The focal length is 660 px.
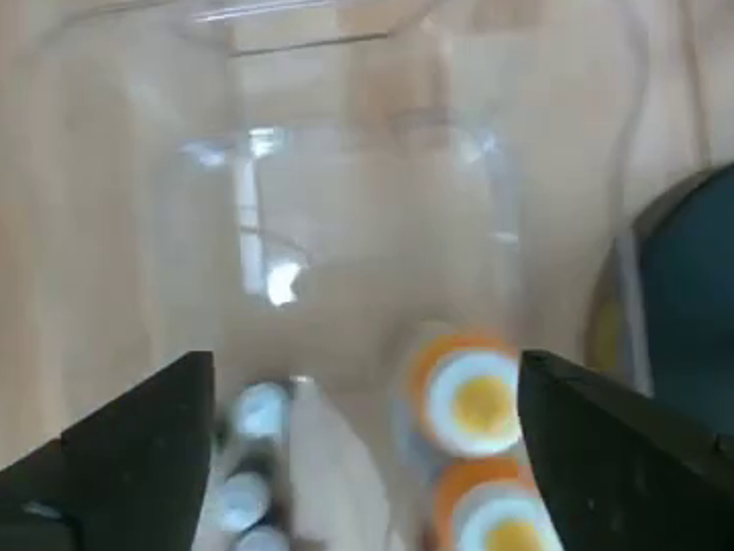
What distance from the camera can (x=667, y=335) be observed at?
0.262 metres

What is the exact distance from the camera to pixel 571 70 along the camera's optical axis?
279mm

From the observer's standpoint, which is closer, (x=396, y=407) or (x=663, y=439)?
(x=663, y=439)

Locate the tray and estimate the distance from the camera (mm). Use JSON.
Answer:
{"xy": [343, 176], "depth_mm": 274}

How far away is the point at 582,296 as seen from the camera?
27.7 cm

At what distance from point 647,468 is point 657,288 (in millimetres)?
195

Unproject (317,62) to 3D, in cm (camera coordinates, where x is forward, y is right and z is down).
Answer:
(27.4, -2.1, -8.8)

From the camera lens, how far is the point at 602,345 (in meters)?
0.277

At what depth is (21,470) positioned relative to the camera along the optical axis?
0.207 feet

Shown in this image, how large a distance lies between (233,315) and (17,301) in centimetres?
9.1

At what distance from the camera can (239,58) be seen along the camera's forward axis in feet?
0.894

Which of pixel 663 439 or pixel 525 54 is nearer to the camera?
pixel 663 439

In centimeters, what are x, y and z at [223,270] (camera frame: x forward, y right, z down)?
(27.1, -6.0, -0.2)

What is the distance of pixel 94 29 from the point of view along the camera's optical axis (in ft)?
0.886

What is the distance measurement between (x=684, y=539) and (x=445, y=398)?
0.326ft

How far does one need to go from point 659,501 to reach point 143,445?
60mm

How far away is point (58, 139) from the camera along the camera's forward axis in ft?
0.882
